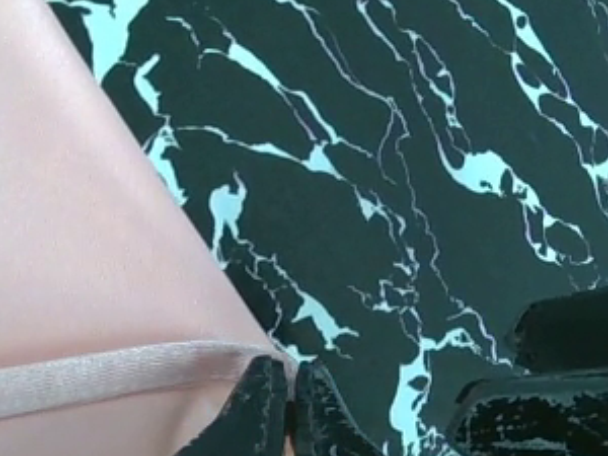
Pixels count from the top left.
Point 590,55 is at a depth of 12.4in.
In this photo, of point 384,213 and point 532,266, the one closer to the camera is point 384,213.
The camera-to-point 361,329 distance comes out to 8.5in.
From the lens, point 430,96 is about 9.8in away.
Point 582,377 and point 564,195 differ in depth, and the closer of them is point 582,377.
